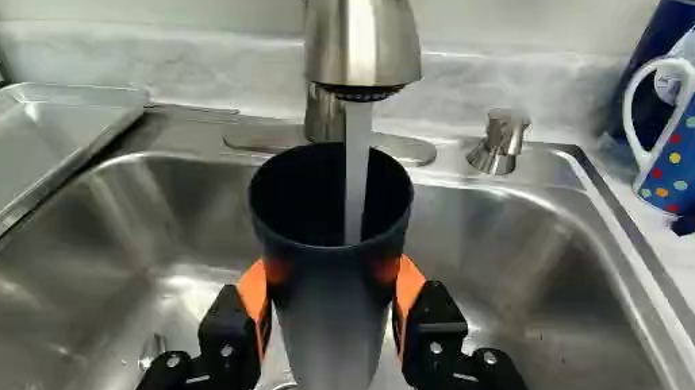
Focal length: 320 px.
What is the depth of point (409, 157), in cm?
37.4
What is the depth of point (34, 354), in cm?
31.9
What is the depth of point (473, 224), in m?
0.371
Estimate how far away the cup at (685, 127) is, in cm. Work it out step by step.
True size ≈ 13.8 cm
Endpoints: (685, 60), (685, 211)
Apparent size = 211 − 60 = 151 px
Distance = focal length × true size / apparent size = 320 × 13.8 / 151 = 29.2 cm
